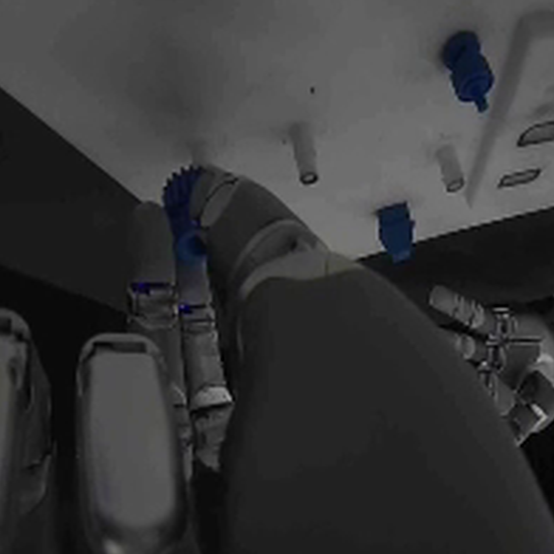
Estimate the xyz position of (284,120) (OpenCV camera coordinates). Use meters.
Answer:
(0.003, -0.049, 0.143)

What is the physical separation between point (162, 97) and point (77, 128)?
0.107ft

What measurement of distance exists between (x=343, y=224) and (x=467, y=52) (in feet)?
0.398

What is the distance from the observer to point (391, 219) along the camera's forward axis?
0.693 feet

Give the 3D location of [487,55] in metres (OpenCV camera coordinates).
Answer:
(0.078, -0.069, 0.124)

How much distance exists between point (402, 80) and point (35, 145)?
0.139 metres

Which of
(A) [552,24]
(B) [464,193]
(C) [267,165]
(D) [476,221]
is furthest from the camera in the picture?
(D) [476,221]

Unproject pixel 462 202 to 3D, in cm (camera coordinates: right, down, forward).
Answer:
(11.5, -4.0, 22.2)

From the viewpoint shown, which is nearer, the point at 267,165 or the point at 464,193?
the point at 267,165

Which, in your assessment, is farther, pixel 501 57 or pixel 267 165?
pixel 267 165

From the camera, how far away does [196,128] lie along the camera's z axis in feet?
0.454

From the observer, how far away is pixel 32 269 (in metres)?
0.206

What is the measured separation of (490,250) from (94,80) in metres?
0.315

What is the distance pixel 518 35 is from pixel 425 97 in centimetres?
4.2

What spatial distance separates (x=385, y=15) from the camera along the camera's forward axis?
108 mm

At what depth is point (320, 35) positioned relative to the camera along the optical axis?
0.112 m

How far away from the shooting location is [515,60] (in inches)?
4.65

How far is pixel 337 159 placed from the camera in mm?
171

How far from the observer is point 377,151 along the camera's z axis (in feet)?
0.553

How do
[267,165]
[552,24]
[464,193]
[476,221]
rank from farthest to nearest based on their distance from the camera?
[476,221] → [464,193] → [267,165] → [552,24]

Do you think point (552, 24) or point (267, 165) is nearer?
point (552, 24)

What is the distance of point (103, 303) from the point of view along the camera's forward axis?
279 millimetres

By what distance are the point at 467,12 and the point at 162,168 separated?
123 millimetres
